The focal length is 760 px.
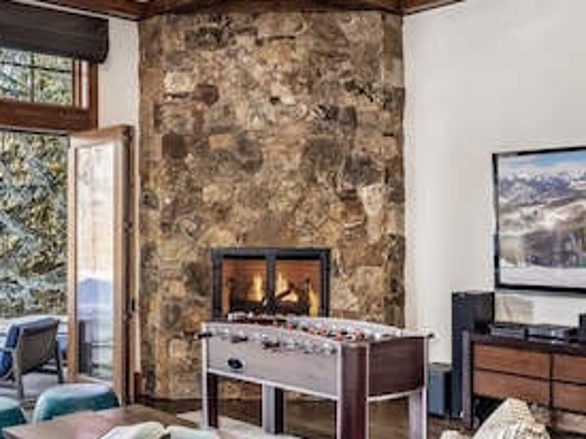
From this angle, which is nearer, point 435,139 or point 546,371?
point 546,371

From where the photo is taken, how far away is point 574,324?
5.44 meters

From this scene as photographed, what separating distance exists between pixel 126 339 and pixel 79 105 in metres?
1.98

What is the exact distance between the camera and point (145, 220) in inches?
242

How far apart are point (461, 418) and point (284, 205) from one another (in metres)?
2.06

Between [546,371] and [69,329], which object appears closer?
[546,371]

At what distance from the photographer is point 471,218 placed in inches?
237

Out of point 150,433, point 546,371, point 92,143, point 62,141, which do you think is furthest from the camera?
point 62,141

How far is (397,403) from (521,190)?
188 cm

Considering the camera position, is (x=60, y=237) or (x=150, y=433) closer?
(x=150, y=433)

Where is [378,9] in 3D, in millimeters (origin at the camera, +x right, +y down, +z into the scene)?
(655, -1662, 6233)

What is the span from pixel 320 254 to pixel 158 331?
1444 mm

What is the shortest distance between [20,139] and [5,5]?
4439mm

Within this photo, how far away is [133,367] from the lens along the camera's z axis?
604cm

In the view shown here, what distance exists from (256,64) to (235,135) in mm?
586

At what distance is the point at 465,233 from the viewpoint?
6.04 meters

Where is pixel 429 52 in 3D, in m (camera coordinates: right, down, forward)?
(1.06, -1.33, 6.30)

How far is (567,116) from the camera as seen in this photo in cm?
553

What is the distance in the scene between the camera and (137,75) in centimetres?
627

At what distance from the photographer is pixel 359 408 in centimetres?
397

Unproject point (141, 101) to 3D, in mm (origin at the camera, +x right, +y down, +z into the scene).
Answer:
(-1261, -982, 6255)

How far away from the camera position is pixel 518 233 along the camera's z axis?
222 inches

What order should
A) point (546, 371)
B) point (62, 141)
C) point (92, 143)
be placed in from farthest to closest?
point (62, 141), point (92, 143), point (546, 371)
